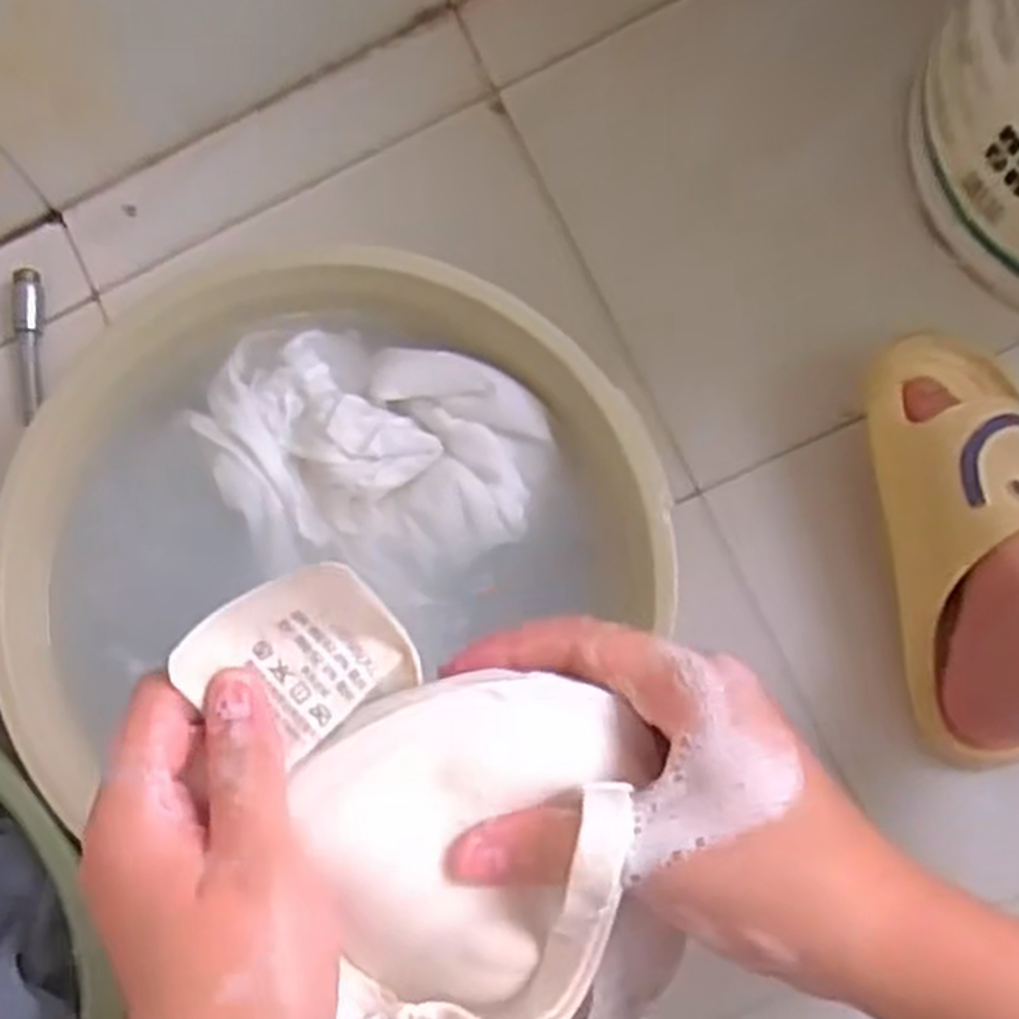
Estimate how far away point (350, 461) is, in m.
0.60
